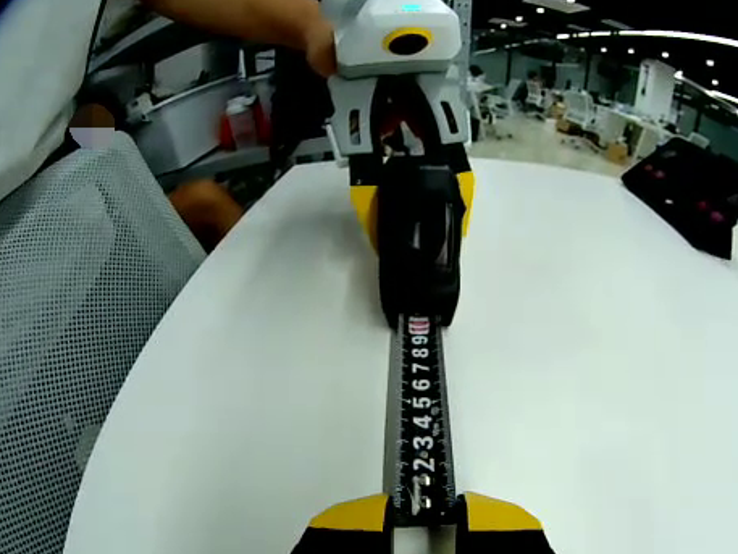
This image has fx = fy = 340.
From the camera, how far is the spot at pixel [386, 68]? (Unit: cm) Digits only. 20.1
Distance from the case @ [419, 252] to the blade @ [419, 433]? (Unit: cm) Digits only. 8.9
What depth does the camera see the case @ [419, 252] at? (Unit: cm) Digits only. 17.3
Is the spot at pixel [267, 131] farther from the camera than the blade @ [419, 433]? yes
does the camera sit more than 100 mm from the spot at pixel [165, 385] yes
